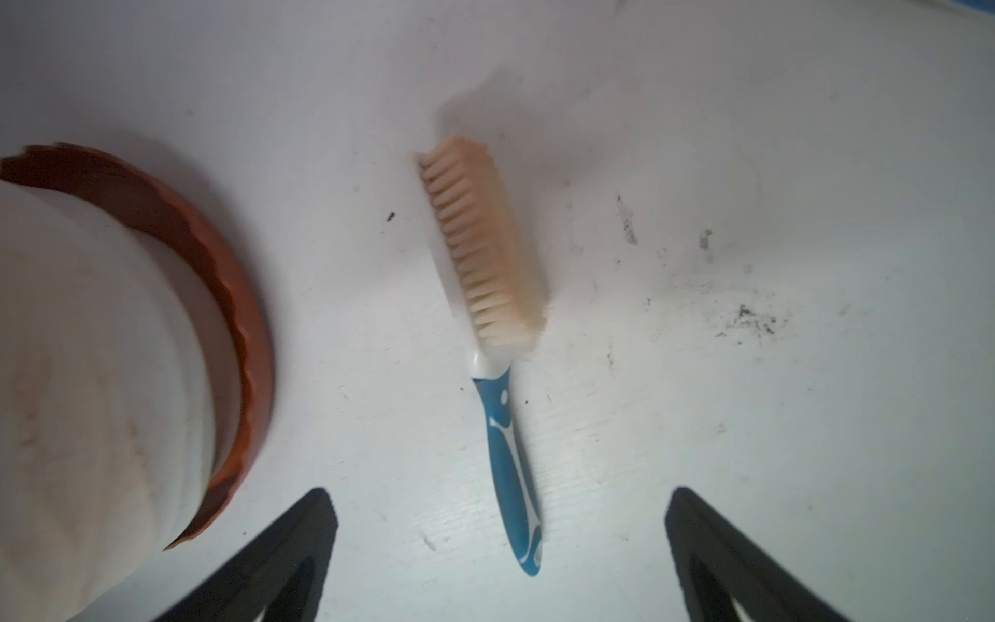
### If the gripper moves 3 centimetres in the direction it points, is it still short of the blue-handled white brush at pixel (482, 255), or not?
Yes.

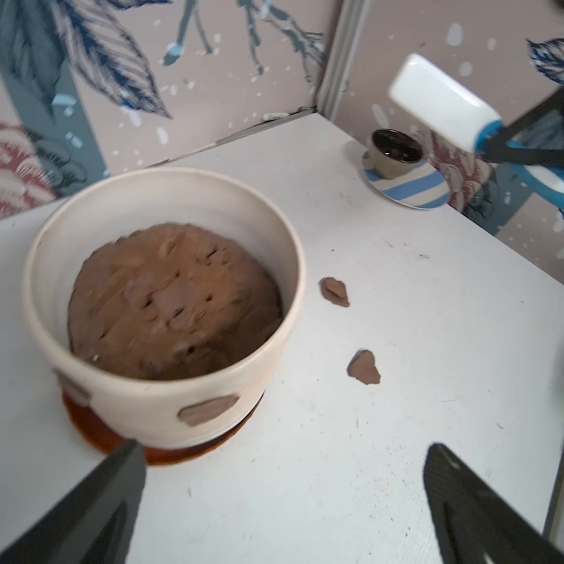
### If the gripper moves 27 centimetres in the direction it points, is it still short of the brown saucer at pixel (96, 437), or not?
No.

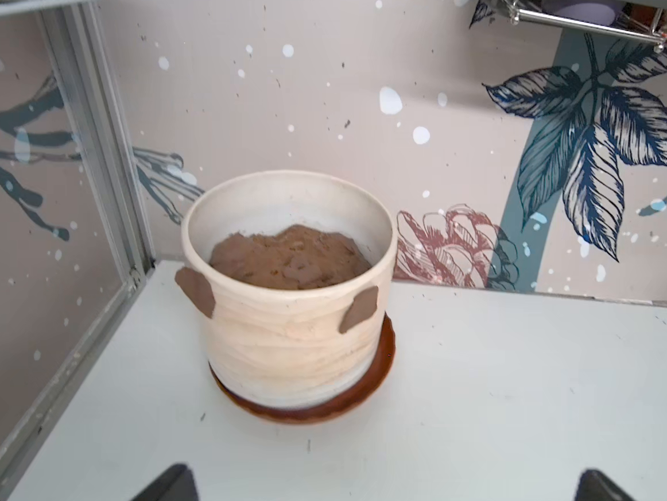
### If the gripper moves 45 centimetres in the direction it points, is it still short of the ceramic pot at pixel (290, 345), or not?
No.

